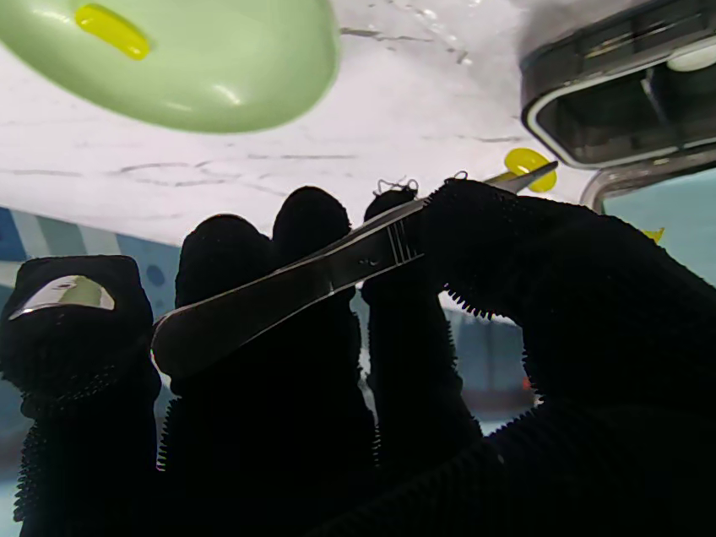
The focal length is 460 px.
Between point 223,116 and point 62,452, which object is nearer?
point 62,452

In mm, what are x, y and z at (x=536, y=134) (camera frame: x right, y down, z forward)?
(62, -47, 164)

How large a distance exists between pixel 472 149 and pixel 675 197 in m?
0.079

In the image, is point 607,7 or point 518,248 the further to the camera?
point 607,7

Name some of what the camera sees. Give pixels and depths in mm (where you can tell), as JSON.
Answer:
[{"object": "green dish", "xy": [162, 43], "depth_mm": 147}, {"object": "small yellow pill", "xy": [527, 163]}, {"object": "white tablet", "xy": [695, 56]}]

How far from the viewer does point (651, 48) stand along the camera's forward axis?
0.126 m

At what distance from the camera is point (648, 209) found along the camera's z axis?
7.19 inches

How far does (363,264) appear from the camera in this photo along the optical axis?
0.342 ft

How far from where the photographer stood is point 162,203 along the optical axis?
0.302m

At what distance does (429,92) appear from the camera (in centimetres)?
17.3

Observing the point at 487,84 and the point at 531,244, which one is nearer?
the point at 531,244

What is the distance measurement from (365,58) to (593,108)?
0.083 meters

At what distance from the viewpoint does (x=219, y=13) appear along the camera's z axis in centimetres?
13.5

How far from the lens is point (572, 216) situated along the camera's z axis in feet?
0.237

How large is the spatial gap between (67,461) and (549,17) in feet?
0.532

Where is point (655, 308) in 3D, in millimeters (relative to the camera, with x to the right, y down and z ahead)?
(37, 5, 60)

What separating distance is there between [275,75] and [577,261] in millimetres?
121

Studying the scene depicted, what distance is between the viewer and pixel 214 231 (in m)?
0.109
